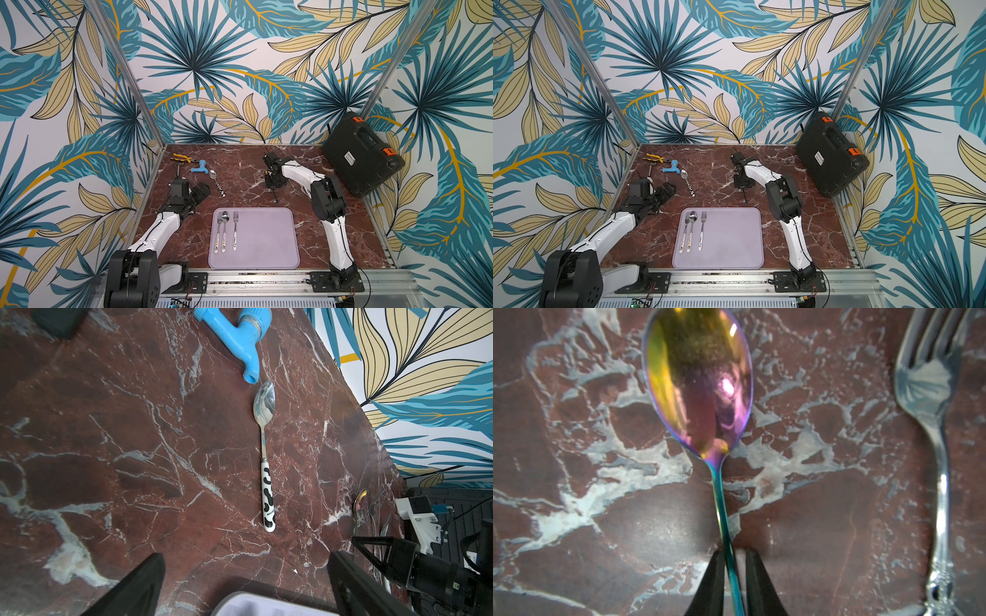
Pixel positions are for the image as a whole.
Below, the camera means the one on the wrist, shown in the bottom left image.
Query: How far is the cow-patterned spoon at [268, 491] from the end effector fingertips?
A) 8.1 cm B) 5.1 cm C) 12.8 cm
Result: C
